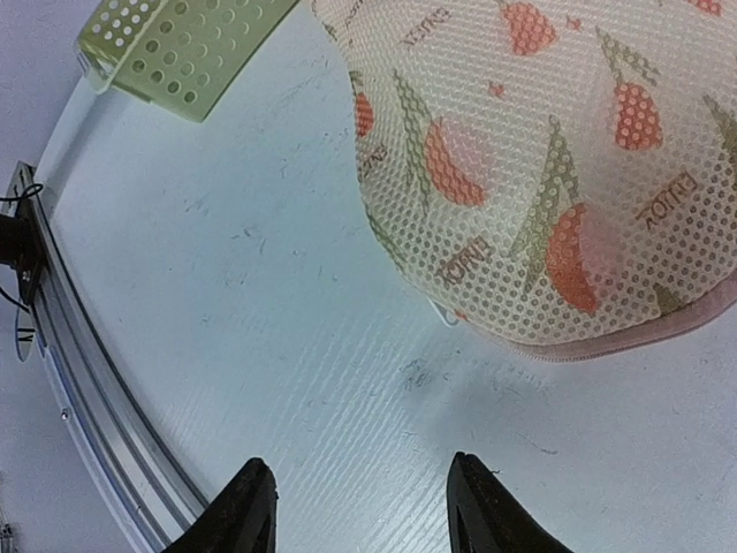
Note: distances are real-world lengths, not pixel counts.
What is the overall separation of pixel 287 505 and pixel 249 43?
29.3 centimetres

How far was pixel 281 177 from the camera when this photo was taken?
0.211m

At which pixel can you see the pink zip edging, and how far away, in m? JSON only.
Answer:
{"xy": [628, 336], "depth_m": 0.091}

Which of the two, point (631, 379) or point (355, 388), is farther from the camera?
point (355, 388)

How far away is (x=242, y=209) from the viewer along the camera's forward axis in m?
0.221

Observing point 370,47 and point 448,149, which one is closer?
point 448,149

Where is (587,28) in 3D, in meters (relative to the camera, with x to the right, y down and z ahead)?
(0.068, -0.074, 0.088)

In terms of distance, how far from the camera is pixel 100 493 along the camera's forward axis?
237 millimetres

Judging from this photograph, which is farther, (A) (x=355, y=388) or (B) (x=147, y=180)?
(B) (x=147, y=180)

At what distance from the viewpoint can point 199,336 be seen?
22.0 cm

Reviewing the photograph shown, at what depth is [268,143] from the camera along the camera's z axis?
0.222m

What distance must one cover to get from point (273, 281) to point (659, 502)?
0.204m

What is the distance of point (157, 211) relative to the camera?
0.870 feet

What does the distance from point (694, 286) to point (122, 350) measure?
327 mm

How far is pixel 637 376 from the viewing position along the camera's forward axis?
118mm

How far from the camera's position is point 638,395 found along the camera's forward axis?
0.383 ft

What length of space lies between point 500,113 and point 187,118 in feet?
0.756

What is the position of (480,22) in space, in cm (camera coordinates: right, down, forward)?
(4.0, -8.4, 10.8)
